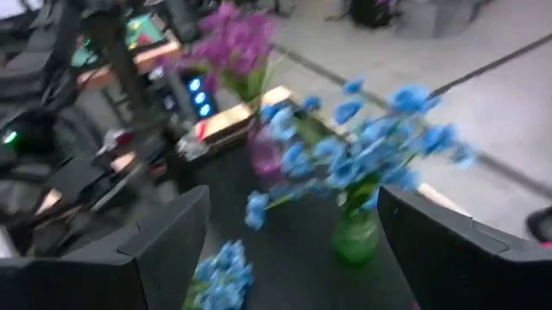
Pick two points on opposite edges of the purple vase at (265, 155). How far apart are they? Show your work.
Physical size ≈ 14.5 cm
Edge pixels: (260, 121), (271, 185)
Size in the image = √((271 - 260)² + (185 - 121)²) = 65 px
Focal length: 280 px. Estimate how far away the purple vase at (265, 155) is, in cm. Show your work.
Distance from the camera = focal length × physical size / size in the image = 280 × 14.5 / 65 = 62.5 cm
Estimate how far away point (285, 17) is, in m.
4.37
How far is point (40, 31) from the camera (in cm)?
39.1
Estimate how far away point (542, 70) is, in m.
2.11
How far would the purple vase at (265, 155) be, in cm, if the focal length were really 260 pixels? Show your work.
Distance from the camera = focal length × physical size / size in the image = 260 × 14.5 / 65 = 58.0 cm
